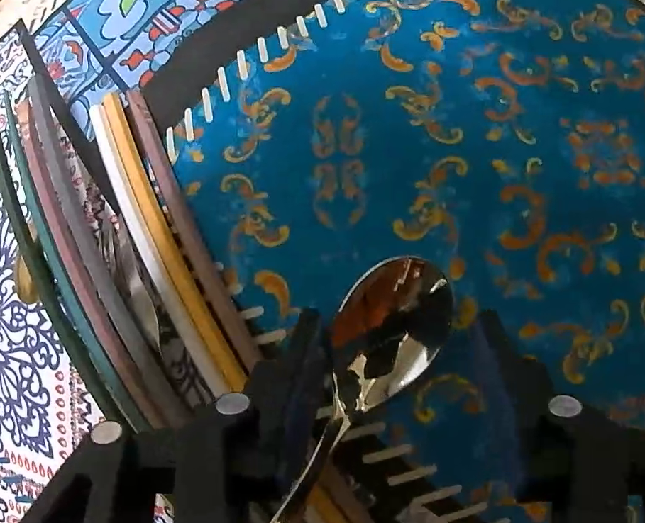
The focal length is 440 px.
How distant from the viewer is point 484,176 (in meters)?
0.13

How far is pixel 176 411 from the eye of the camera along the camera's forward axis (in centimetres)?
12.5

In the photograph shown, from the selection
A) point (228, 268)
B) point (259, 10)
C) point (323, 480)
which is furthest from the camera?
point (259, 10)

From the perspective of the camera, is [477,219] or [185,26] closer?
[477,219]

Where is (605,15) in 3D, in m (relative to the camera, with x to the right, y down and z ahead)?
(0.122, -0.108, 0.139)

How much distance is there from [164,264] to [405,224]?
0.265 feet

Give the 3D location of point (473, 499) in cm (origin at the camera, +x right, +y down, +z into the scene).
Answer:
(4.2, 7.4, 11.2)

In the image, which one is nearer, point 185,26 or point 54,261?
point 54,261

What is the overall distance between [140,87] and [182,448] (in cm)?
15.2

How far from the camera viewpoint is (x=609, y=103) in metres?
0.13

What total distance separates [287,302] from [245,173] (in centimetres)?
4.7

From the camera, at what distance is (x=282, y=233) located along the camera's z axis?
0.14m

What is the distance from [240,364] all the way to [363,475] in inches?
1.97

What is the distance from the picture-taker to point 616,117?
0.424 ft

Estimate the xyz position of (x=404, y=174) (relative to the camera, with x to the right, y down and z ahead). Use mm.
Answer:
(26, -28, 137)

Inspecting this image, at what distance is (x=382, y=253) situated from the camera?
133mm

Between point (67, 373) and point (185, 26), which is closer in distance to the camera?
point (67, 373)

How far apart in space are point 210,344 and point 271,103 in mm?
86

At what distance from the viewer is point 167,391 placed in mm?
126

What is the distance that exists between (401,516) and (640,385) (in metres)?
0.09

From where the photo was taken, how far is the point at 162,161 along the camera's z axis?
152mm

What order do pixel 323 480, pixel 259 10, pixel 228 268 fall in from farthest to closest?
pixel 259 10 → pixel 228 268 → pixel 323 480

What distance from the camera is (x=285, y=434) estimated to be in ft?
0.25
